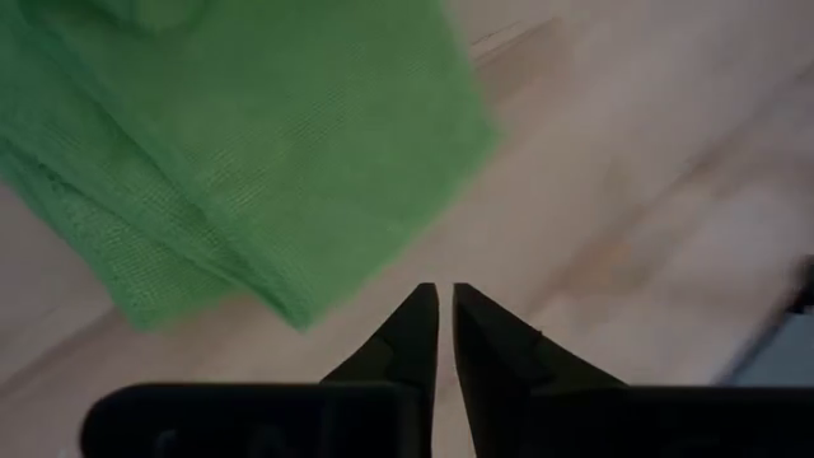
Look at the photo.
L/R of the green towel located at 244,138 w.r.t. gripper:
left
forward end effector travel left to the green towel located at 244,138 (cm):
6.1
